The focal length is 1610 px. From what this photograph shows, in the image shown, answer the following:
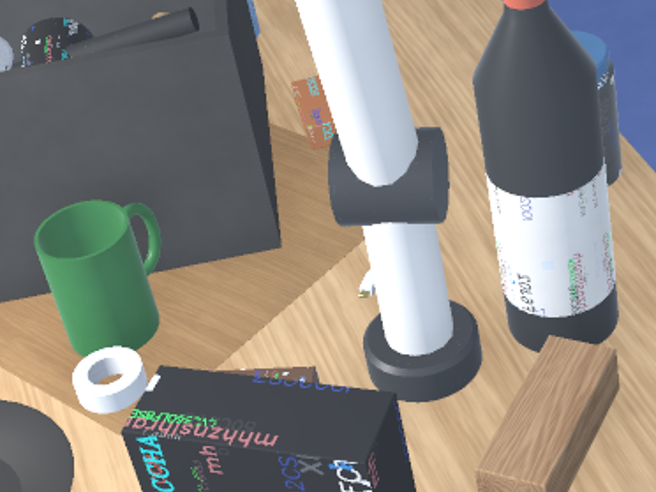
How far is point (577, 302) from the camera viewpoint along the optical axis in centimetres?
120.9

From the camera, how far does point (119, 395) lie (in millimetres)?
1276

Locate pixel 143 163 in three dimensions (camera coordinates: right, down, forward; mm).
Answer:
(-152, -69, 1341)

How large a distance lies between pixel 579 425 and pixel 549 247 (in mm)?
133

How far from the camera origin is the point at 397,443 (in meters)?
0.97

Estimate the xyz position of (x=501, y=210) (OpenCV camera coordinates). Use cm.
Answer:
(12.7, -2.6, 117.8)

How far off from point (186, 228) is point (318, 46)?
0.41m

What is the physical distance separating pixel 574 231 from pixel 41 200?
45.8cm

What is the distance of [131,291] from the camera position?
1308 mm

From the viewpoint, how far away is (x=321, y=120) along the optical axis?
1.50 meters

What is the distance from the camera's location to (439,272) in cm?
118.9

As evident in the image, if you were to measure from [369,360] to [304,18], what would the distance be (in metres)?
0.33

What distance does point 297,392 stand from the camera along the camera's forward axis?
3.184ft

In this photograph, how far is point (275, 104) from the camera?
5.203 feet
